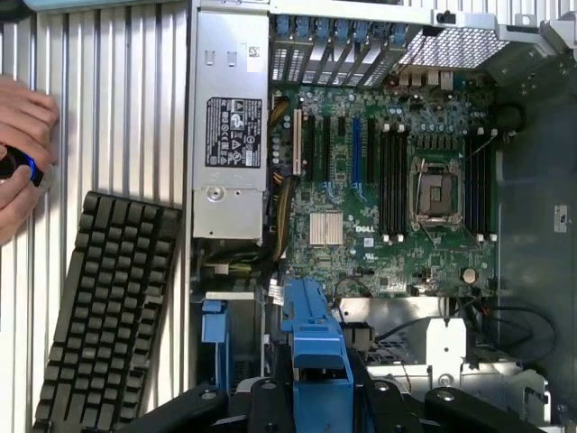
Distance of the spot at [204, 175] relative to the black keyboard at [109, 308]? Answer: 23.8 centimetres
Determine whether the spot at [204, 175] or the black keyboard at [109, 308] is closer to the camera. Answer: the spot at [204, 175]
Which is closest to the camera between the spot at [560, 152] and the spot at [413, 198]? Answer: the spot at [560, 152]
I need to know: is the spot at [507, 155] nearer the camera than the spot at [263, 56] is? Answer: nope
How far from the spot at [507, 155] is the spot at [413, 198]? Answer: 14.4 centimetres
